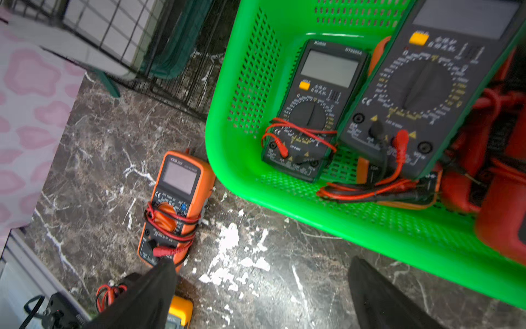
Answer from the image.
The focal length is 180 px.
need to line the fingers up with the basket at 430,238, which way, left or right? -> right
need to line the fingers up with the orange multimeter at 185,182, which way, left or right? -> left
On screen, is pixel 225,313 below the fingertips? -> yes
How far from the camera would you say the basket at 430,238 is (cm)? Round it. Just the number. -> 16
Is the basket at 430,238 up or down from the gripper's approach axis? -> down
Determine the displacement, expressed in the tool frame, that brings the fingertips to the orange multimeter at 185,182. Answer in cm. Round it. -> left by 11, down by 5, forward by 17
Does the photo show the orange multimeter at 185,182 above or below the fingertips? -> above
